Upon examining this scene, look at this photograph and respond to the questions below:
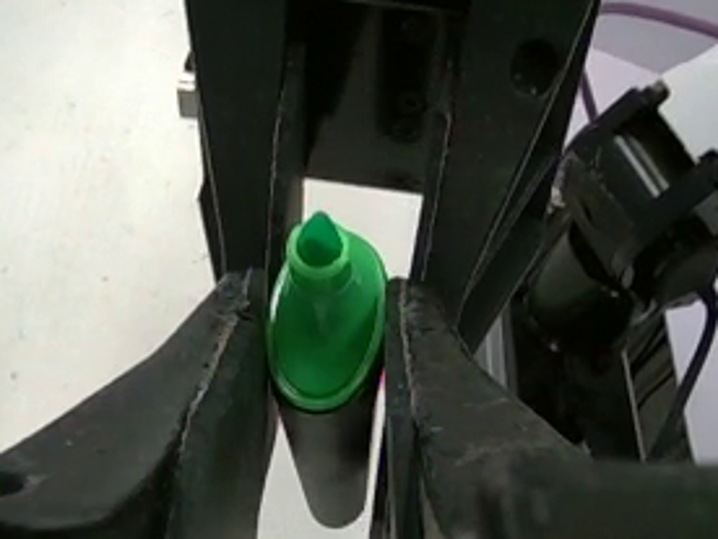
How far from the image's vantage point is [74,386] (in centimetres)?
44.4

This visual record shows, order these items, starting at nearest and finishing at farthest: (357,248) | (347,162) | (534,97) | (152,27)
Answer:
(357,248), (534,97), (347,162), (152,27)

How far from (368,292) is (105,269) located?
14.66 inches

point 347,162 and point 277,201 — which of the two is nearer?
point 277,201

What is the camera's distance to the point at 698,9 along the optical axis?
0.746m

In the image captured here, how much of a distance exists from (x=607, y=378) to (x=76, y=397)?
275mm

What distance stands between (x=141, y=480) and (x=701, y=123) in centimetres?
42.0

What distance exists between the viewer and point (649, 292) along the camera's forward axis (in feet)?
1.608

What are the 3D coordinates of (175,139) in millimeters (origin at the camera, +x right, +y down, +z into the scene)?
(-101, -72, 560)

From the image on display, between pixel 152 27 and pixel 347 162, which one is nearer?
pixel 347 162

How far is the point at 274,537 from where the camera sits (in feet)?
1.424

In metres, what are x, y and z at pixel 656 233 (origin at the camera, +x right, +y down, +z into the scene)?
(0.134, -0.017, 0.457)

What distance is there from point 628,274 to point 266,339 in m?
0.375

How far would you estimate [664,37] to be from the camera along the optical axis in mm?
766

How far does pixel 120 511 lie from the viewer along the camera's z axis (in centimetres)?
6.8

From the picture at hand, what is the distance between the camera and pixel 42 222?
19.34 inches

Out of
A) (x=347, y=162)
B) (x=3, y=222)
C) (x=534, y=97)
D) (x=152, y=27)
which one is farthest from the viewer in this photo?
(x=152, y=27)

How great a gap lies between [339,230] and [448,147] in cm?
3.7

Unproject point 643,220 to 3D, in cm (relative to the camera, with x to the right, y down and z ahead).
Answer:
(12.8, -2.3, 45.8)

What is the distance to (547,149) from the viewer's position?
18.3cm

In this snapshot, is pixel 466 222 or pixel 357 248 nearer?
pixel 357 248

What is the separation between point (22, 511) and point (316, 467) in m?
0.087

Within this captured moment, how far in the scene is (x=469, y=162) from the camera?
0.518ft
